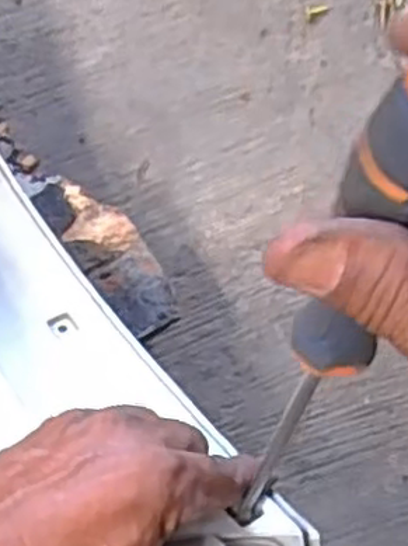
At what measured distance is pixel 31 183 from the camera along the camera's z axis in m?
0.510

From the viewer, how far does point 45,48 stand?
1.928 feet

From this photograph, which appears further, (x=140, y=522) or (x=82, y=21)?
(x=82, y=21)

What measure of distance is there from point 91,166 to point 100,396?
0.189 metres

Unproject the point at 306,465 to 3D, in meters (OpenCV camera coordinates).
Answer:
(0.062, 0.117, 0.538)

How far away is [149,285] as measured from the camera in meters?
0.504

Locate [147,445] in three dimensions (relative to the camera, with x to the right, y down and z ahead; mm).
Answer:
(-20, 62, 317)

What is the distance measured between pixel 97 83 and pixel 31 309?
19.0cm

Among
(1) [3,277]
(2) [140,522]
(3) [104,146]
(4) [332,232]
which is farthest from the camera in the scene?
(3) [104,146]

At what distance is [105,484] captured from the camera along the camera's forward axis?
306mm

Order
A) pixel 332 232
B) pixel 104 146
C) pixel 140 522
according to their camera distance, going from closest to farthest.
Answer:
pixel 332 232
pixel 140 522
pixel 104 146

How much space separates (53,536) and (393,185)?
0.546ft

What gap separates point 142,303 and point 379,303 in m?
0.299

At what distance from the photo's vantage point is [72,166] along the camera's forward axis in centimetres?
56.4

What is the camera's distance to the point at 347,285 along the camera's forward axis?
214mm

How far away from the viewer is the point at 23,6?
23.33 inches

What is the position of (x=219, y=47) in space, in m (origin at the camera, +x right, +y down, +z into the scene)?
(0.009, -0.143, 0.599)

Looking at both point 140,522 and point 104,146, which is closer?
point 140,522

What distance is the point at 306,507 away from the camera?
20.99 inches

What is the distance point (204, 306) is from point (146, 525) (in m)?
0.256

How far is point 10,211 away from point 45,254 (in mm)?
31

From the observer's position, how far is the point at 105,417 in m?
0.329

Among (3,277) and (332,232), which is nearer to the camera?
(332,232)
